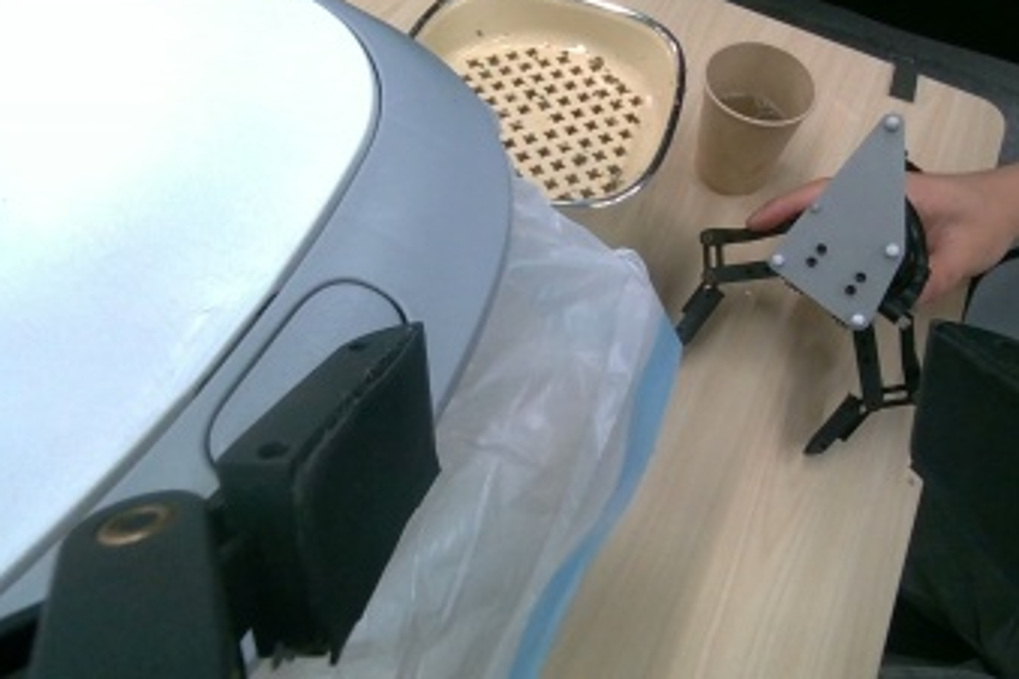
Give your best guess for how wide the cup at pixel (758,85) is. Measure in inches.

2.4 in

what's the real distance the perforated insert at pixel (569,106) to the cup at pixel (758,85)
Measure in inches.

6.2 in

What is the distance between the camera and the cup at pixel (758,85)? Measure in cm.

44.2 cm

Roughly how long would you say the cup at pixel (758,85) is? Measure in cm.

9.3 cm

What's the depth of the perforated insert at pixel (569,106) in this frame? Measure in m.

0.352 m

